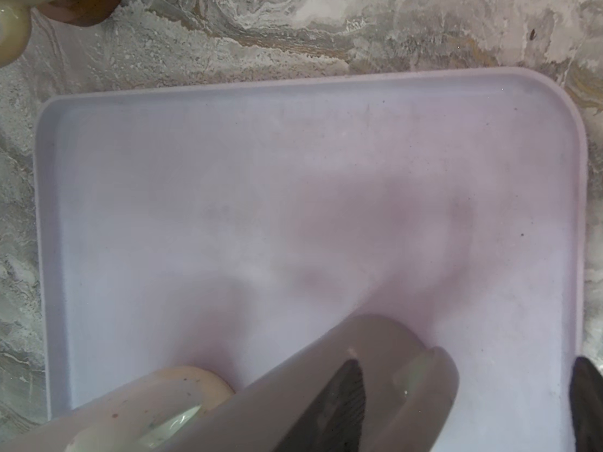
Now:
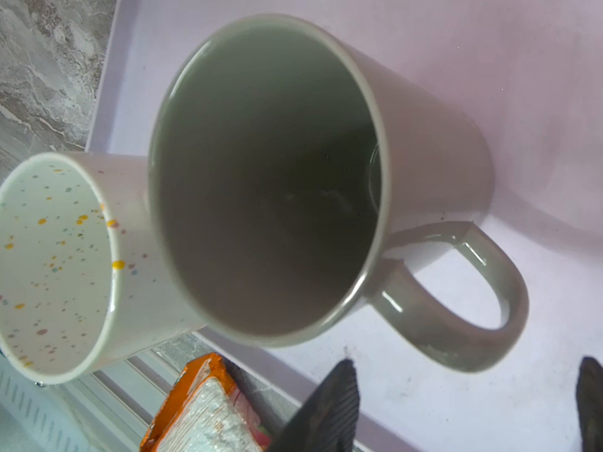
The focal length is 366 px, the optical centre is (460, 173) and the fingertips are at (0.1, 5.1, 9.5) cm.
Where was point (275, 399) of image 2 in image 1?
out of view
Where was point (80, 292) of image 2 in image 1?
out of view
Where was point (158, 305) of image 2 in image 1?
out of view
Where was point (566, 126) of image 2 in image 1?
[461, 248]
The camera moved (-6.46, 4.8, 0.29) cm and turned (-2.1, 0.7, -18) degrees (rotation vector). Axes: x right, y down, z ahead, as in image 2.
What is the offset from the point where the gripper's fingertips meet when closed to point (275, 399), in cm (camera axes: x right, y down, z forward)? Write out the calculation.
Same point in image 1: out of view, so can't triangulate
Estimated depth ≈ 23.7 cm
Right of the camera ≈ -12.0 cm
Down from the camera ≈ 13.7 cm
Offset = (right, down, depth) − fingertips = (-12.0, 13.7, 23.7) − (0.1, 5.1, 9.5) = (-12.1, 8.6, 14.2) cm
Between the fingers? no
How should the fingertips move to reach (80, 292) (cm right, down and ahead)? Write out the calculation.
Same point in image 1: out of view, so can't triangulate
Estimated depth ≈ 18.9 cm
Right of the camera ≈ -19.7 cm
Down from the camera ≈ 5.8 cm
Offset = (right, down, depth) − fingertips = (-19.7, 5.8, 18.9) − (0.1, 5.1, 9.5) = (-19.8, 0.7, 9.4) cm
Between the fingers? no
